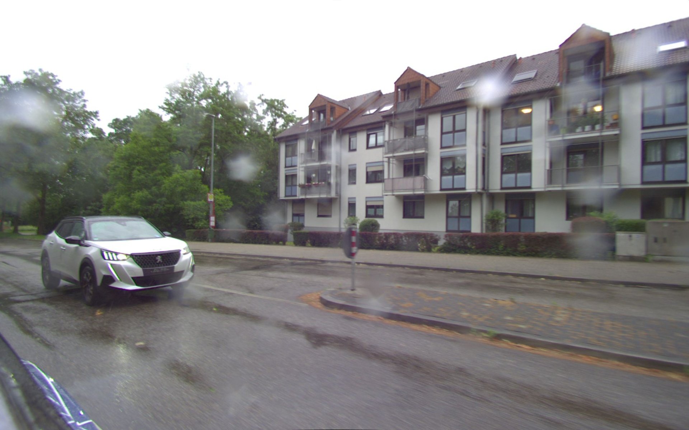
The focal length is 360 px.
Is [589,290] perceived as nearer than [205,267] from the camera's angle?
No

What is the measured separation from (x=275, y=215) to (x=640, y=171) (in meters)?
32.2

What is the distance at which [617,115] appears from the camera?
18.1 metres

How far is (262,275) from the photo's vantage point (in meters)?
22.2

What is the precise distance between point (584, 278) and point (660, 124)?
13577 mm

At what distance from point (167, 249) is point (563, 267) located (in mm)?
10413

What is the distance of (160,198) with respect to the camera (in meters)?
31.6

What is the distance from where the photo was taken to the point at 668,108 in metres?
17.2

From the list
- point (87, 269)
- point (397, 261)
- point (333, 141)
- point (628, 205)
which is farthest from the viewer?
point (333, 141)

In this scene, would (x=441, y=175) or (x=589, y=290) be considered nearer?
(x=589, y=290)

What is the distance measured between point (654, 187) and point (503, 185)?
23.2 feet

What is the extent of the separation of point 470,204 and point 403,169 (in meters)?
5.50

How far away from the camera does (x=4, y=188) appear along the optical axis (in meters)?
55.2

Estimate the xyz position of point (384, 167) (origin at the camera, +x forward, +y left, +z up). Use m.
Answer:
(27.52, -3.49, 3.44)

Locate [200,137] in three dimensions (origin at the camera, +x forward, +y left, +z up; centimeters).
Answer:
(3362, 1300, 698)

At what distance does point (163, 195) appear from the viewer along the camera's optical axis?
30556 millimetres

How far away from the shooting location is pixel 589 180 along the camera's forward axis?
2006 centimetres

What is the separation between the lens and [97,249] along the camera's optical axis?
622 cm

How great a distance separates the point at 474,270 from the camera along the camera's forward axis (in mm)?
10758

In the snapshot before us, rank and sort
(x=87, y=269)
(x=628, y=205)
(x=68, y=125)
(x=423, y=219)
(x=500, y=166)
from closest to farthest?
(x=87, y=269) < (x=628, y=205) < (x=500, y=166) < (x=423, y=219) < (x=68, y=125)

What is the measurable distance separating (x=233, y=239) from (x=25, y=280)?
15581mm

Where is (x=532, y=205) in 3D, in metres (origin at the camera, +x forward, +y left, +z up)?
(22.19, -11.97, 0.48)

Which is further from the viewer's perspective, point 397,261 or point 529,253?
point 529,253
